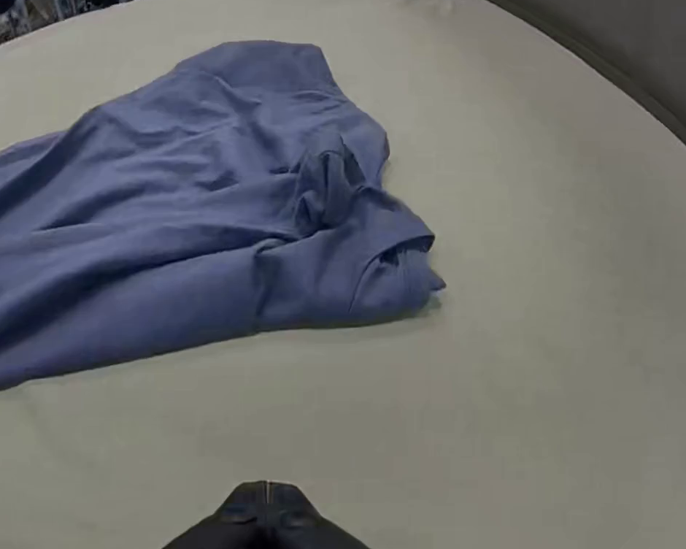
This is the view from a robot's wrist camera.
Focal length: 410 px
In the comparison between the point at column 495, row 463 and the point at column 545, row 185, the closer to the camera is the point at column 495, row 463.
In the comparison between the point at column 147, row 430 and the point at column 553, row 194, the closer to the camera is the point at column 147, row 430.
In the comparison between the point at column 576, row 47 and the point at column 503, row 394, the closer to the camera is the point at column 503, row 394.
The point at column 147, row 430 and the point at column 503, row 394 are twenty centimetres apart.
